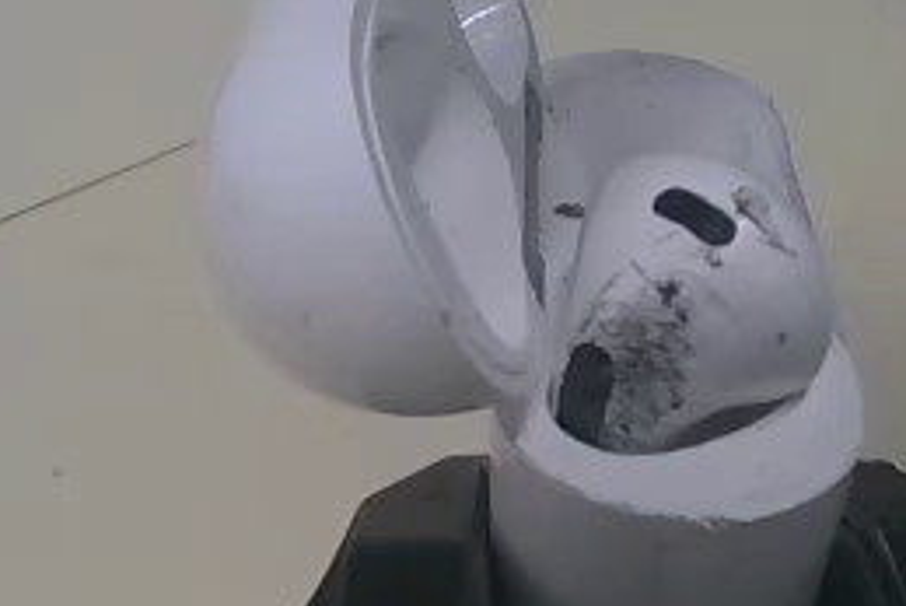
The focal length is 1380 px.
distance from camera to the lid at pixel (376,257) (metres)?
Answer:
Approximately 0.064 m
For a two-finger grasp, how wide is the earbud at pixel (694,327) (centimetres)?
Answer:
Approximately 1.4 cm
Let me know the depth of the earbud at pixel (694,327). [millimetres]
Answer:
Approximately 70 mm
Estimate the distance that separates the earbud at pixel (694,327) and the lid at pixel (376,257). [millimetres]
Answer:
Approximately 17 mm
